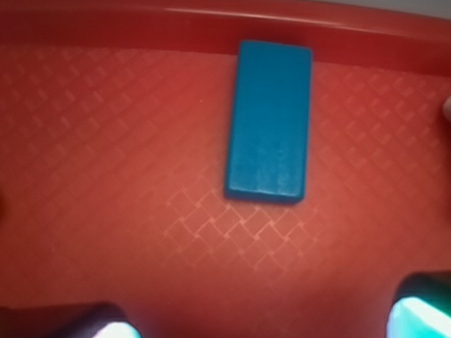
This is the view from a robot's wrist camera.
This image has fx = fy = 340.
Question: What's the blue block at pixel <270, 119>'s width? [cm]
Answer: Approximately 3.0 cm

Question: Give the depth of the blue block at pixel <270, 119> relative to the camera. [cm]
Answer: Approximately 12.8 cm

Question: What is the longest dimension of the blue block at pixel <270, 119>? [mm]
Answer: Approximately 64 mm

